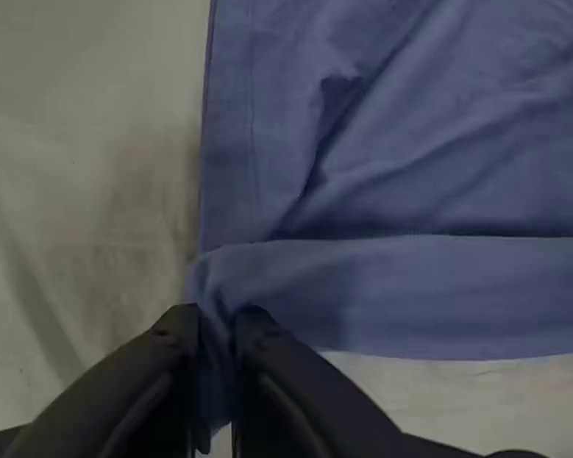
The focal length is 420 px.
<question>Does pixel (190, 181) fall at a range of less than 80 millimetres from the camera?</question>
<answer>No</answer>
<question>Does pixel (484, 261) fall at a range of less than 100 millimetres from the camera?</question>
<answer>No</answer>
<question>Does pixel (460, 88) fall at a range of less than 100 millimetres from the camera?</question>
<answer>No</answer>
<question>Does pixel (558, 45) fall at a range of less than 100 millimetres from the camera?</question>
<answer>No</answer>
